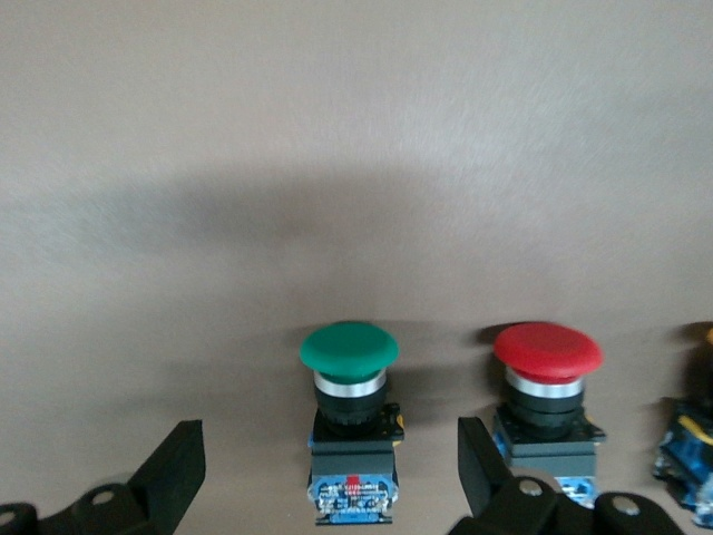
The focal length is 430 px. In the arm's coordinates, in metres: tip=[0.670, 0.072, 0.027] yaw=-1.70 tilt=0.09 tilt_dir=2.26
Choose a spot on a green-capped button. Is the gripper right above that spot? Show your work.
Green-capped button: pixel (351, 418)
Where the gripper would land: (332, 418)
Gap right in the picture ≈ 0.008 m
Gap up in the picture ≈ 0.000 m
Picture right, in the arm's axes = (cos(yaw), sin(yaw)) = (cos(-1.70), sin(-1.70)) = (-0.129, -0.992)
Picture up, in the arm's axes = (-sin(yaw), cos(yaw)) = (0.992, -0.129)
Move = gap right × picture right + gap up × picture up = 0.008 × (-0.129, -0.992) + 0.000 × (0.992, -0.129) = (-0.001, -0.008) m
New position = tip + move = (0.670, 0.072) + (-0.001, -0.008) = (0.669, 0.064) m
Distance to move = √((-0.001)² + (-0.008)²) = 0.008 m
Lined up (within 0.02 m)? 0.008 < 0.02, so yes
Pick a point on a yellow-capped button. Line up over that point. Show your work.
Yellow-capped button: pixel (693, 447)
Where the gripper would land: (332, 418)
Gap right in the picture ≈ 0.146 m
Gap up in the picture ≈ -0.016 m
Picture right, in the arm's axes = (cos(yaw), sin(yaw)) = (cos(-1.70), sin(-1.70)) = (-0.129, -0.992)
Picture up, in the arm's axes = (-sin(yaw), cos(yaw)) = (0.992, -0.129)
Move = gap right × picture right + gap up × picture up = 0.146 × (-0.129, -0.992) + (-0.016) × (0.992, -0.129) = (-0.035, -0.143) m
New position = tip + move = (0.670, 0.072) + (-0.035, -0.143) = (0.635, -0.071) m
Distance to move = √((-0.035)² + (-0.143)²) = 0.147 m
Lined up to begin with (within 0.02 m)? 0.147 ≥ 0.02, so no
